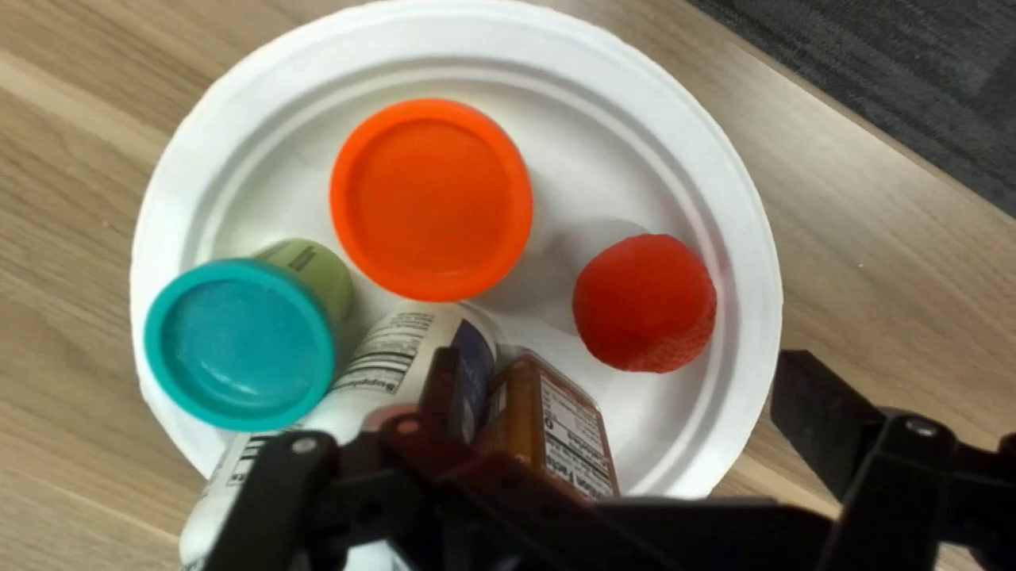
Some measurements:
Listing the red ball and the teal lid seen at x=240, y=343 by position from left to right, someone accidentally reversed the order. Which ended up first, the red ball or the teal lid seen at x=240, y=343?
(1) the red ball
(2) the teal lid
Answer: 1
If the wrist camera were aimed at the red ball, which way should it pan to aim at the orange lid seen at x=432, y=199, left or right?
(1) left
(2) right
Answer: 1
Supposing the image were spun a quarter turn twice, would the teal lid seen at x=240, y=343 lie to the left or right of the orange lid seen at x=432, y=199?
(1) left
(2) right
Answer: 2
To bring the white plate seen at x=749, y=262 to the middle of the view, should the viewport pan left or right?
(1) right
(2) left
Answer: 1
